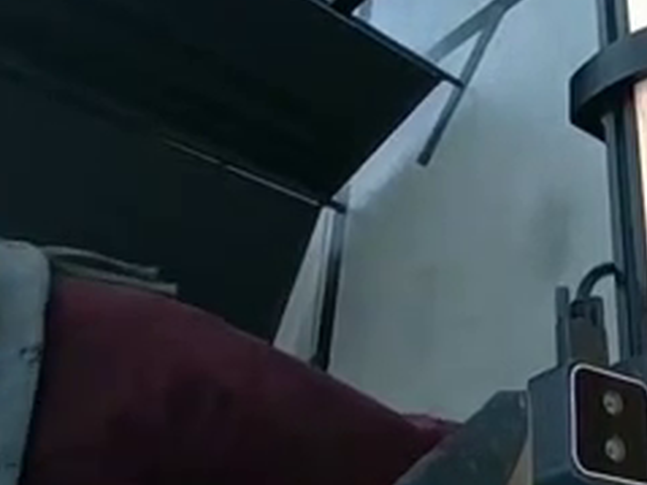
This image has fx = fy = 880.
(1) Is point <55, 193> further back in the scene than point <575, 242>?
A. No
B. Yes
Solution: B.
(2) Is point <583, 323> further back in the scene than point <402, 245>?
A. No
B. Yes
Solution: A.
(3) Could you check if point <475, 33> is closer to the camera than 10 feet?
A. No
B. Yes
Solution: B.
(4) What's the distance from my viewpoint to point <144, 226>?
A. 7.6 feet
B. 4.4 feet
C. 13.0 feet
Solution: A.
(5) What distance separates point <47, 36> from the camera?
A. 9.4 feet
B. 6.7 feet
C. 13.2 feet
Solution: B.
